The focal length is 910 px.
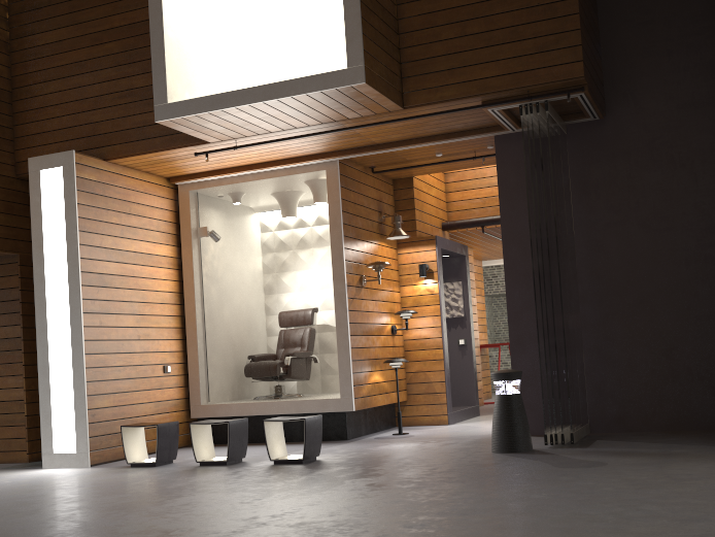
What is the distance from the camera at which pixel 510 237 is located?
9211mm

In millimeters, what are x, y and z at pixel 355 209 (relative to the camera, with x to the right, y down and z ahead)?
(-17, -650, 10190)

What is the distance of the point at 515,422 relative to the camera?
7.59m

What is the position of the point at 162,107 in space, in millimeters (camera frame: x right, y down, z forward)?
(-1714, -1407, 8100)

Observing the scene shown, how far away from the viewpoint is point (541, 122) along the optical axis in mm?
8069

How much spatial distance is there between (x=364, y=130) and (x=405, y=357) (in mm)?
3401

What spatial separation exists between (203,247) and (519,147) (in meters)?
3.85

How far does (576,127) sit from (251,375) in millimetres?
4668

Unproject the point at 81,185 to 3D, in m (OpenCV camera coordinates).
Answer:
(-2.72, -0.82, 9.06)

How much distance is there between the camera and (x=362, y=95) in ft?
25.3

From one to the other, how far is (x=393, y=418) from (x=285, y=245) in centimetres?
265

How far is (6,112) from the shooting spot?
9877 millimetres

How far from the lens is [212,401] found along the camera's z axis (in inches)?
414

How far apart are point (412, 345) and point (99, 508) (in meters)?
5.81

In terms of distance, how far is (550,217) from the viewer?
8.08m

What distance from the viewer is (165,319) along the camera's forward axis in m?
10.1

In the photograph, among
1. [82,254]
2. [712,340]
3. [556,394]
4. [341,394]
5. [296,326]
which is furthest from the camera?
[296,326]

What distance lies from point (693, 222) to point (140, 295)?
5642mm

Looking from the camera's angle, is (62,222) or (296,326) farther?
(296,326)

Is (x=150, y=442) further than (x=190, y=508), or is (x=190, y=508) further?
(x=150, y=442)

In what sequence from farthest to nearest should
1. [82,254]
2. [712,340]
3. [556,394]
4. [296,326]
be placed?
[296,326] → [82,254] → [712,340] → [556,394]

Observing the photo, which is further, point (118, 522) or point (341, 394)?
point (341, 394)

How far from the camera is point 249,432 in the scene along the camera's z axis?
10240mm
